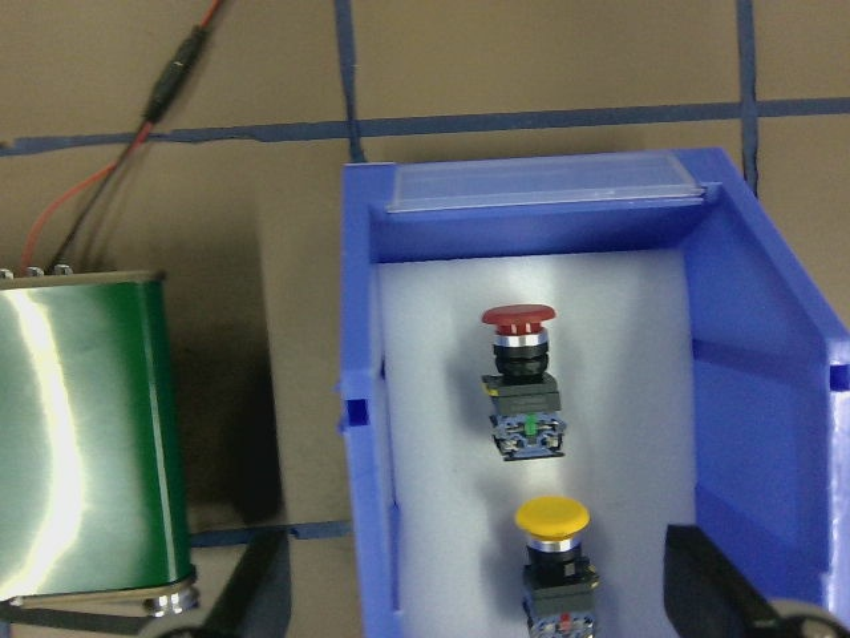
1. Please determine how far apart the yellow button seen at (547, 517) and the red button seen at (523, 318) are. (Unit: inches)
The red button seen at (523, 318) lies at a distance from the yellow button seen at (547, 517) of about 4in.
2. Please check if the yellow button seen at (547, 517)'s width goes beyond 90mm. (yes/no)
no
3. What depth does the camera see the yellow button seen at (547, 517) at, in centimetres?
The yellow button seen at (547, 517) sits 34cm from the camera.
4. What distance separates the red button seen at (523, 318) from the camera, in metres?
The camera sees the red button seen at (523, 318) at a depth of 0.32m.
